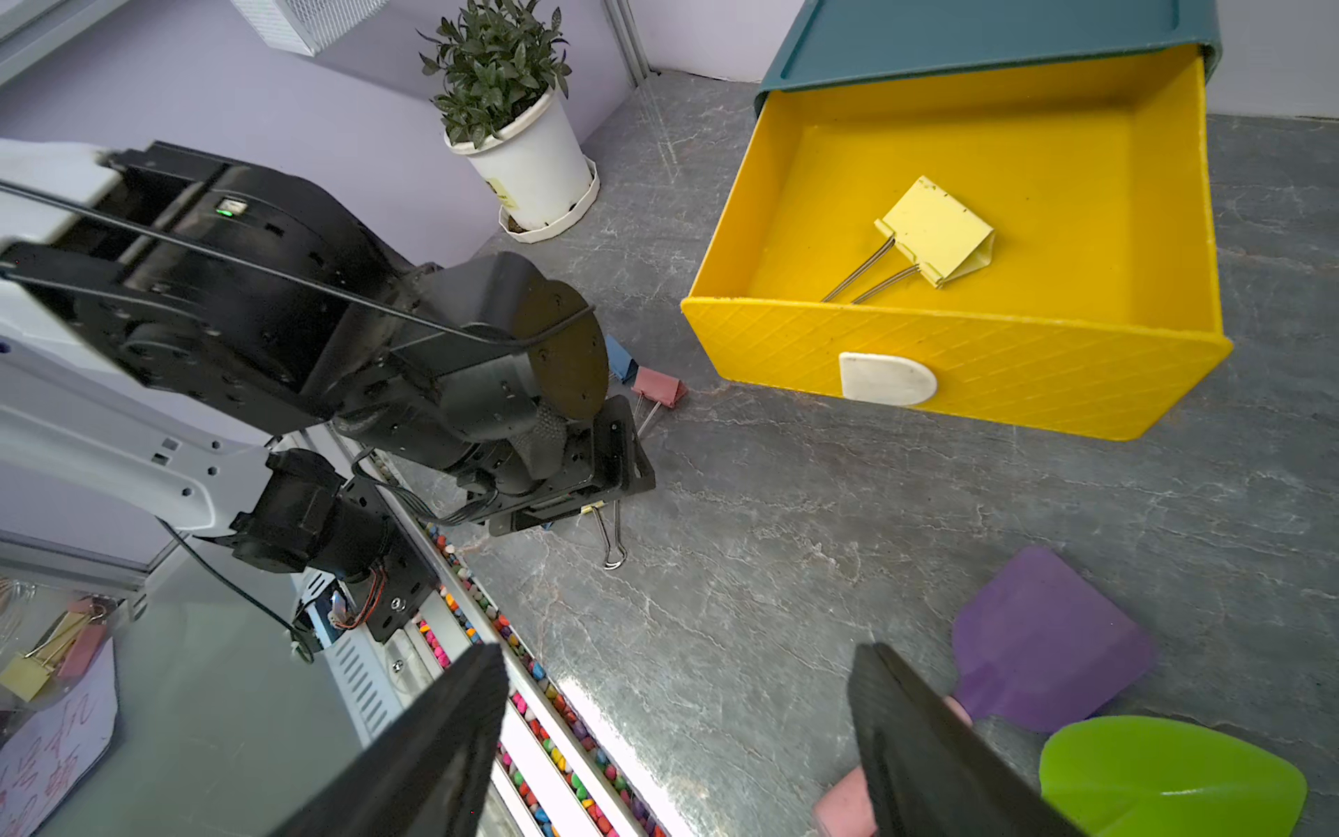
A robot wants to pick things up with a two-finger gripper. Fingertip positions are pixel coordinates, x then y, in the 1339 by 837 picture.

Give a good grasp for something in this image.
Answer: [[643, 422], [668, 372]]

